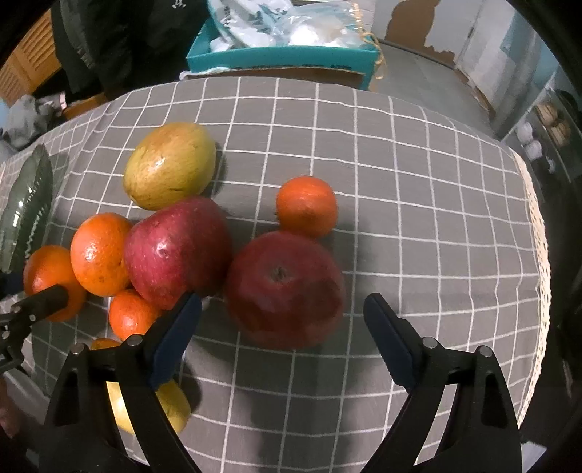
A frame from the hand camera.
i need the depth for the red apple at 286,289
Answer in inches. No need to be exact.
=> 4 inches
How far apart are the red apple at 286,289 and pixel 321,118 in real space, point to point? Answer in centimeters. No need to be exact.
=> 17 centimeters
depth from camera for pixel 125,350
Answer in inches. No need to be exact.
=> 2 inches
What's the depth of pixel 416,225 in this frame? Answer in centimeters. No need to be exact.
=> 17 centimeters
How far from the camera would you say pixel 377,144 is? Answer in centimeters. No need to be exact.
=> 19 centimeters
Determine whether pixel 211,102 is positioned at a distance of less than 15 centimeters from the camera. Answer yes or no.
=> No
